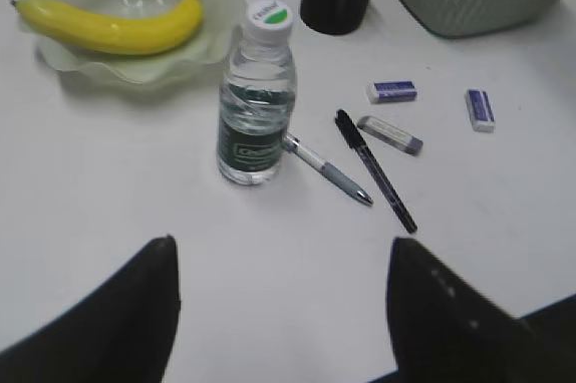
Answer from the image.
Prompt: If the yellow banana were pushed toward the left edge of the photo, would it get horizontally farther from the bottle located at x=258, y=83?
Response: Yes.

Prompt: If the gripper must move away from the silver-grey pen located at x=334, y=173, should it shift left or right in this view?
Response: Left.

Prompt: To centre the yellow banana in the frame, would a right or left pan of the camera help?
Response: Left.

